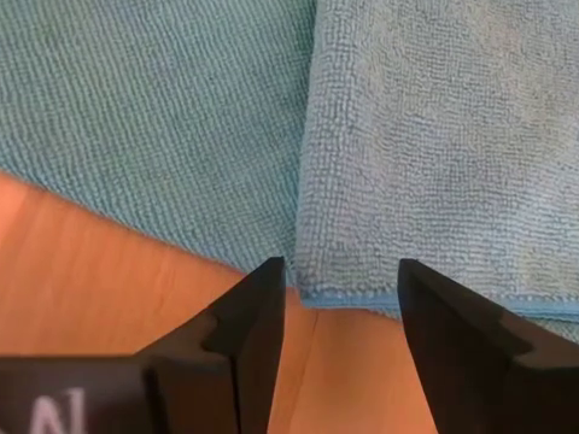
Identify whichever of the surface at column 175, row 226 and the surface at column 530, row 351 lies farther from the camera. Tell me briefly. the surface at column 175, row 226
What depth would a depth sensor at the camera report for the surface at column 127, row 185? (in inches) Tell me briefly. I'd estimate 5 inches.
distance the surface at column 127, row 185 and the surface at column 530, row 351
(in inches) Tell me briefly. Somewhere around 4 inches.
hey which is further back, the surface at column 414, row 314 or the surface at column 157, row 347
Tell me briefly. The surface at column 414, row 314, by depth.
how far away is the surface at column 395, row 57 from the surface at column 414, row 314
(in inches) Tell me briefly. About 4 inches apart.
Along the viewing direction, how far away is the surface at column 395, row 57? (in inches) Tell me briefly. I'd estimate 6 inches.
